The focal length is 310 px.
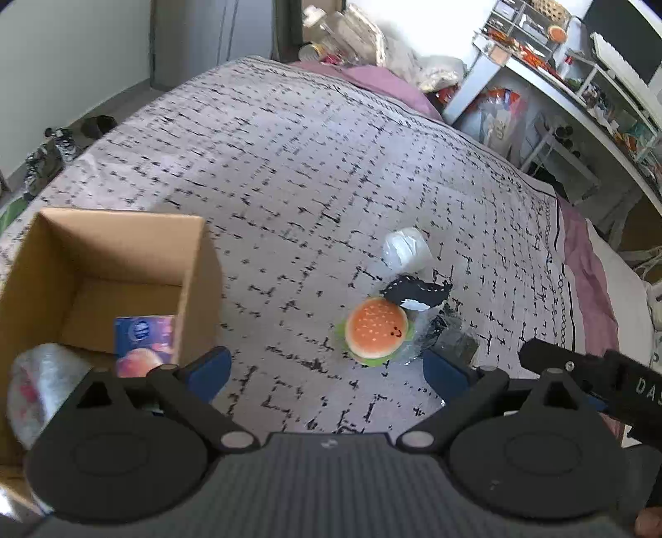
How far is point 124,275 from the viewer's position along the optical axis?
22.5 centimetres

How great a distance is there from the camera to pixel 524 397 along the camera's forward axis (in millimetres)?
75

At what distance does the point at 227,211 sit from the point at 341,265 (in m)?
0.132

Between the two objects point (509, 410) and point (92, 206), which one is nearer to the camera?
point (509, 410)

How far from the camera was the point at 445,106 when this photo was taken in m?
0.710

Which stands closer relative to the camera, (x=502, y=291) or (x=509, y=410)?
(x=509, y=410)

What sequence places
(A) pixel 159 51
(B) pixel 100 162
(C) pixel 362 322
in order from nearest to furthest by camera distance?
(C) pixel 362 322 < (B) pixel 100 162 < (A) pixel 159 51

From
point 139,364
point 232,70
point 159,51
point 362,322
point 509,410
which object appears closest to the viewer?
point 509,410

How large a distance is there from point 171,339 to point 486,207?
440mm

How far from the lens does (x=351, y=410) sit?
0.227 m

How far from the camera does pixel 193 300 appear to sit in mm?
163

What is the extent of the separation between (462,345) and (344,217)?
18.4cm

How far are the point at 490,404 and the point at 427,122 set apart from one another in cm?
59.0

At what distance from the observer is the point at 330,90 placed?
1.654 ft

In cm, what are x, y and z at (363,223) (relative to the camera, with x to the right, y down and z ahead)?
(3.9, -5.8, 33.6)

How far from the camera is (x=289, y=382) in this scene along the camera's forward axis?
0.754ft

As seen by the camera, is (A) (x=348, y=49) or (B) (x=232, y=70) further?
(A) (x=348, y=49)

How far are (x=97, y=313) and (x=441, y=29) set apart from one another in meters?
1.147

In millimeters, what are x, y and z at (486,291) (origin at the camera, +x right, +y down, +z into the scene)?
(185, 17, 326)

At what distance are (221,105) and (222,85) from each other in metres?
0.070

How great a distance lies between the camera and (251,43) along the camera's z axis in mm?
966

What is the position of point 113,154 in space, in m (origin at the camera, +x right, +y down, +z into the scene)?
(-0.284, -0.161, 0.311)

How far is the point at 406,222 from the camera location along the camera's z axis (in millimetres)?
351
